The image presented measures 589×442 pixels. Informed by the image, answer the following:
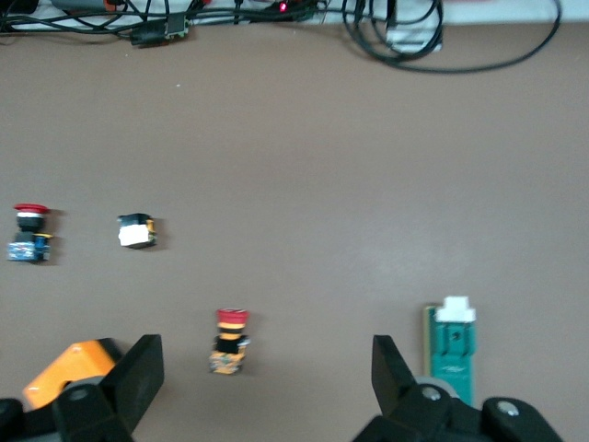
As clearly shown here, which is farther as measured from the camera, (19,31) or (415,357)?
(19,31)

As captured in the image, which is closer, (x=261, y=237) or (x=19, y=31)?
(x=261, y=237)

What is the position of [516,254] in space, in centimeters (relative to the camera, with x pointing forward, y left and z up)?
(44.2, -27.4, -3.7)

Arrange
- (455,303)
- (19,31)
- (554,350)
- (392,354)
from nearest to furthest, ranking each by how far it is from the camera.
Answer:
(392,354) → (455,303) → (554,350) → (19,31)

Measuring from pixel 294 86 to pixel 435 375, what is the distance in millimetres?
418

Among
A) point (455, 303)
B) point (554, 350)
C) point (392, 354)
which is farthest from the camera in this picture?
point (554, 350)

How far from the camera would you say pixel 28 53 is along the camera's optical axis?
56.7 cm

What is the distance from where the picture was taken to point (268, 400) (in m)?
0.434

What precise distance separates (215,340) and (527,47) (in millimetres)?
580

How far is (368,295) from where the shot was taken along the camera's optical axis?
1.469ft

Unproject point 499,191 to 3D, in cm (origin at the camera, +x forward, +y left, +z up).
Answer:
(45.9, -26.2, 4.3)

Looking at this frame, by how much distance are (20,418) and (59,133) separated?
0.553m

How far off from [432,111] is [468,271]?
0.720ft

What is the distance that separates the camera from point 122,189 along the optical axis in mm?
506

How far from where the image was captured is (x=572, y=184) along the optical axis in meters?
0.452

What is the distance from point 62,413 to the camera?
0.096m

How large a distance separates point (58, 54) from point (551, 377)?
82.4 cm

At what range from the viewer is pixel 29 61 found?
56.4 cm

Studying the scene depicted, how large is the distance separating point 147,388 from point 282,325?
323mm

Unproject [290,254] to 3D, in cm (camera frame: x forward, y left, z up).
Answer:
(46.6, 0.9, -3.8)

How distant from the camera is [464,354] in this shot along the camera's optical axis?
39.2cm

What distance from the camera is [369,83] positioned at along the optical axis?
50.4cm

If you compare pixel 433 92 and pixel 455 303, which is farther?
pixel 433 92
